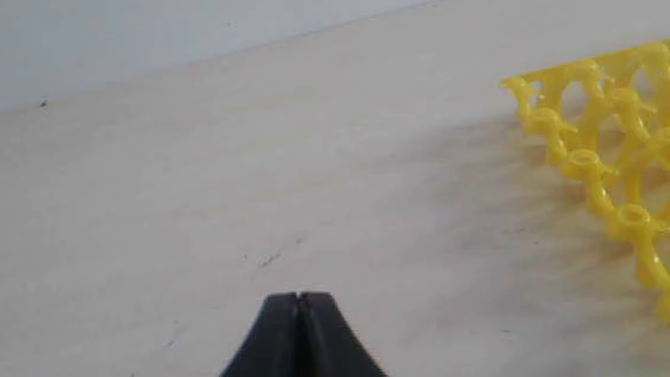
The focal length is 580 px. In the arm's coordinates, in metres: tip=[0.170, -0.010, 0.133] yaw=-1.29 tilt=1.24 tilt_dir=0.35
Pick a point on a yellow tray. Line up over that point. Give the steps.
Yellow tray: pixel (611, 173)
Going straight down, the gripper lands: below the picture
Gap right in the picture ≈ 0.158 m
Gap up in the picture ≈ 0.187 m
Picture right, in the arm's axes = (cos(yaw), sin(yaw)) = (cos(-1.29), sin(-1.29)) = (0.277, -0.961)
Picture up, in the arm's axes = (-sin(yaw), cos(yaw)) = (0.961, 0.277)
Move = gap right × picture right + gap up × picture up = 0.158 × (0.277, -0.961) + 0.187 × (0.961, 0.277) = (0.223, -0.100) m
Target = tip + move = (0.170, -0.010) + (0.223, -0.100) = (0.393, -0.110) m
Distance to move = √(0.223² + (-0.100)²) = 0.244 m
Lined up already (within 0.02 m)? 0.244 ≥ 0.02, so no
